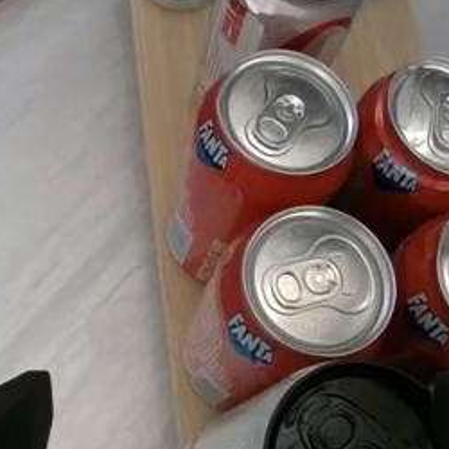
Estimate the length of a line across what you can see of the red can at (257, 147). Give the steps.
Real size ≈ 7.8 cm
Opposite edges: (182, 197), (346, 90)
Size in the image = √((346 - 182)² + (197 - 90)²) = 196 px
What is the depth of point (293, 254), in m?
0.20
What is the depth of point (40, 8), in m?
0.41
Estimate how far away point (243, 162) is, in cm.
21.0
